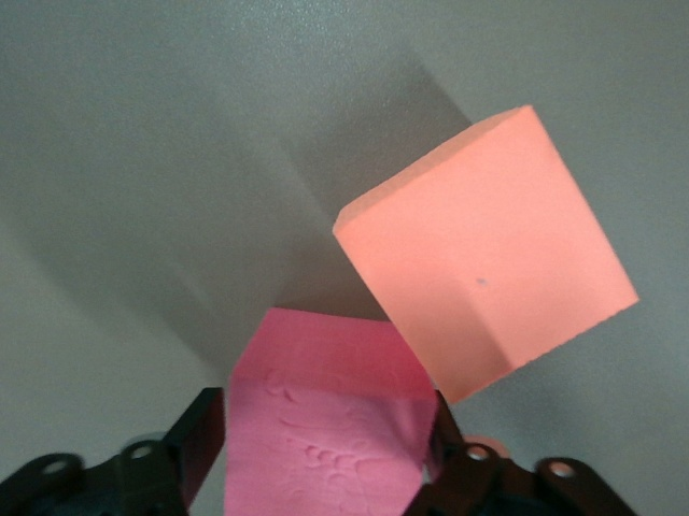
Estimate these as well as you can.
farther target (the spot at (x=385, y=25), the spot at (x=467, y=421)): the spot at (x=467, y=421)
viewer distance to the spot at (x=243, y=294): 177 millimeters
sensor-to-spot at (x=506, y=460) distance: 109 millimeters
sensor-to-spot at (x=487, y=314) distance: 113 millimeters
